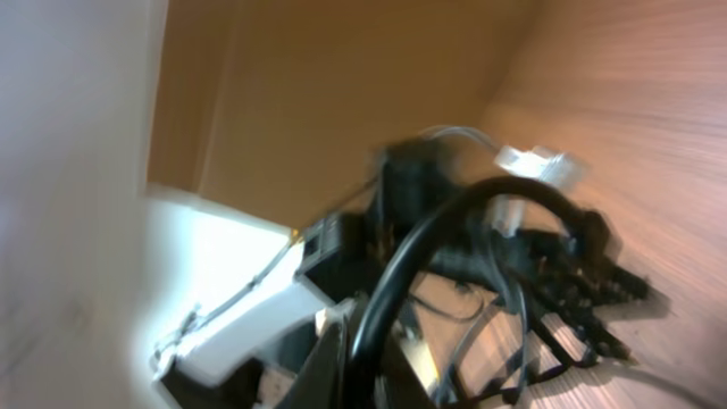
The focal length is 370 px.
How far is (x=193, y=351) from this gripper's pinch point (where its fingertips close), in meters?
0.336

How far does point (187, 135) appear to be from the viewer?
889mm

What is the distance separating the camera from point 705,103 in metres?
0.390

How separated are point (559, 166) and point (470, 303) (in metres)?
0.460

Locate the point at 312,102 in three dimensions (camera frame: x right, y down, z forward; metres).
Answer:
(-0.109, -0.236, 0.861)

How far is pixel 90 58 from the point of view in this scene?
6.662 ft

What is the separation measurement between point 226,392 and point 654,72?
0.641 meters

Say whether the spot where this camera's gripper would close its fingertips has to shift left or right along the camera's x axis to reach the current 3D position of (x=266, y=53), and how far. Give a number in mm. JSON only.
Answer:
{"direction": "left", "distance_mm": 207}

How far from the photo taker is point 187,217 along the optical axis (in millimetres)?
2649

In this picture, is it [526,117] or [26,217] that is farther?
[26,217]

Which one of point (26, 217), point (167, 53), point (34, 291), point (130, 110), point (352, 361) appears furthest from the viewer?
point (34, 291)

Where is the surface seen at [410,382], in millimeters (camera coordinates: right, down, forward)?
(9, 30, 63)

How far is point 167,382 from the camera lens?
365mm

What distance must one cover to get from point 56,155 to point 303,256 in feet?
8.958

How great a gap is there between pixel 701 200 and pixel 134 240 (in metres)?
3.048

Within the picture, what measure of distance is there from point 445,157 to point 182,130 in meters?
0.786

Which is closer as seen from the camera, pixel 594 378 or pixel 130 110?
pixel 594 378

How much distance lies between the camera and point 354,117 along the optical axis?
876 mm

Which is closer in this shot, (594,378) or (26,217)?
(594,378)

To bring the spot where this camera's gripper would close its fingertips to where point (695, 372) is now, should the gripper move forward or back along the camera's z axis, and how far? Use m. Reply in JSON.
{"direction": "forward", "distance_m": 0.234}

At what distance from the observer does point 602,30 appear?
573 millimetres

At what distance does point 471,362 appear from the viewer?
0.632m

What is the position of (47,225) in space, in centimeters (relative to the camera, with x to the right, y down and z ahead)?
(-218.3, 15.2, 254.5)

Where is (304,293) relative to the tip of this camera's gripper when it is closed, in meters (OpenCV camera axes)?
(-0.049, 0.046, 0.236)

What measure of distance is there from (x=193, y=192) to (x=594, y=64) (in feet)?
2.956

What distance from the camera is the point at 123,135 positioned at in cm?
224.1

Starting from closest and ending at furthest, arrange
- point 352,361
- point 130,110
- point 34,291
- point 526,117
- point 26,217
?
point 352,361
point 526,117
point 130,110
point 26,217
point 34,291
